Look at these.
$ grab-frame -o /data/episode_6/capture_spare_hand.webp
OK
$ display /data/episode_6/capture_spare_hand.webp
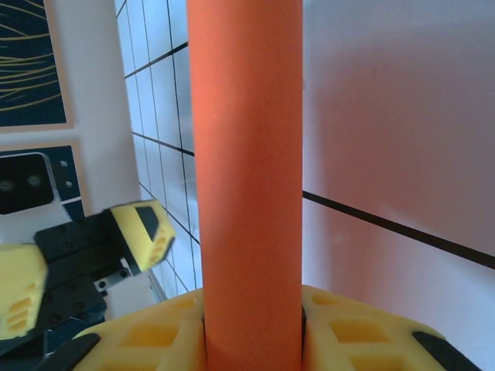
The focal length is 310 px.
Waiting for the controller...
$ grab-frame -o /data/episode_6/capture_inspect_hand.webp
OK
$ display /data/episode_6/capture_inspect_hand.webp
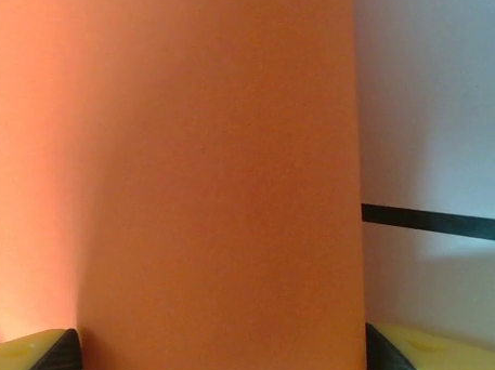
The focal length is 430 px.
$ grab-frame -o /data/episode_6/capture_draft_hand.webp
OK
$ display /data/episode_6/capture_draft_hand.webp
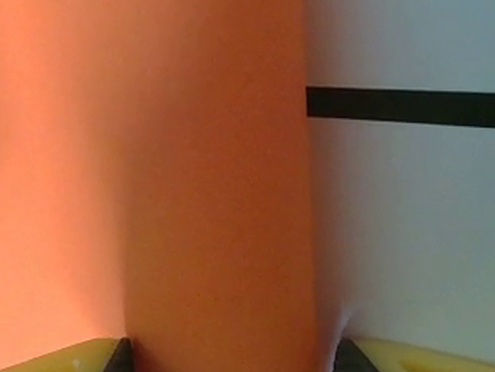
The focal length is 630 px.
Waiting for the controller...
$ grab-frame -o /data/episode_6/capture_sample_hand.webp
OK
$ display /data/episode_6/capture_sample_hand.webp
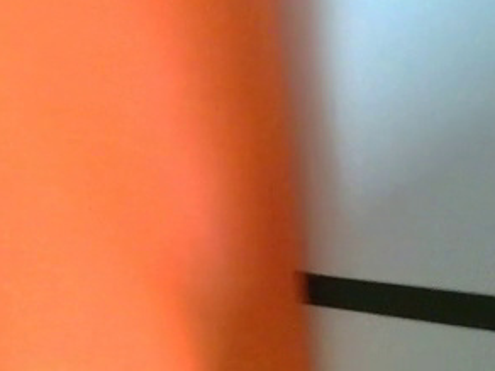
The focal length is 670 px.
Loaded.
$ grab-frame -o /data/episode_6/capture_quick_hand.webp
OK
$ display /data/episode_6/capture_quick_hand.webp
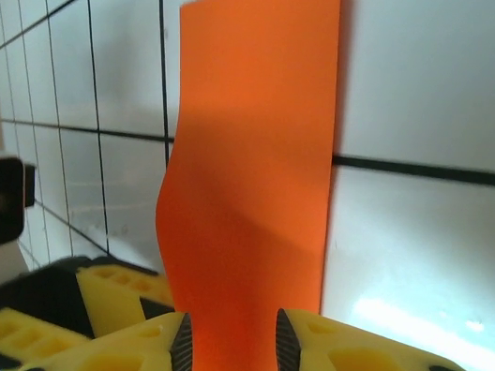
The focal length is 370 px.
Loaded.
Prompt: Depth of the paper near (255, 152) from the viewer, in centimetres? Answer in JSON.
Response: {"estimate_cm": 15.6}

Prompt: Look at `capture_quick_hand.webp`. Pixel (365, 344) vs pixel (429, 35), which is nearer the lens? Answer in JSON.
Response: {"estimate": "pixel (365, 344)"}

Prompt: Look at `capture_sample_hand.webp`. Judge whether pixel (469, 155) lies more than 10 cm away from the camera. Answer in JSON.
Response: {"estimate": false}

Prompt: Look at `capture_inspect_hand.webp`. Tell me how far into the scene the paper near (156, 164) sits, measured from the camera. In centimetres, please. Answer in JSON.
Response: {"estimate_cm": 7.8}

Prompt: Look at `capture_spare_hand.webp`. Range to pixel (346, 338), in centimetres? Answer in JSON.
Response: {"estimate_cm": 7.2}

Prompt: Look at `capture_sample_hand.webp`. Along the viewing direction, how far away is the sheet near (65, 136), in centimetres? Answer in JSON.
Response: {"estimate_cm": 9.2}

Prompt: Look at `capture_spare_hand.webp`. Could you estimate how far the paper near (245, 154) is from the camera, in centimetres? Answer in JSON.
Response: {"estimate_cm": 4.9}

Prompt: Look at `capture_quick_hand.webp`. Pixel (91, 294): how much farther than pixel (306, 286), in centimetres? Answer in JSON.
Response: {"estimate_cm": 2.6}

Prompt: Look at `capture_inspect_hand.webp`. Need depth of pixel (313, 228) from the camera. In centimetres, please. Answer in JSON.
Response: {"estimate_cm": 7.7}

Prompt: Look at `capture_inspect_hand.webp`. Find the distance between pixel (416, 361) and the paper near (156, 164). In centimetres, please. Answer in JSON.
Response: {"estimate_cm": 5.6}

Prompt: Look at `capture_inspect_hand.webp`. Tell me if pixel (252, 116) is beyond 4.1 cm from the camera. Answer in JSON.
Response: {"estimate": true}

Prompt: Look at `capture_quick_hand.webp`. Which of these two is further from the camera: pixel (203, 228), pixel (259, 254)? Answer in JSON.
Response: {"estimate": "pixel (203, 228)"}

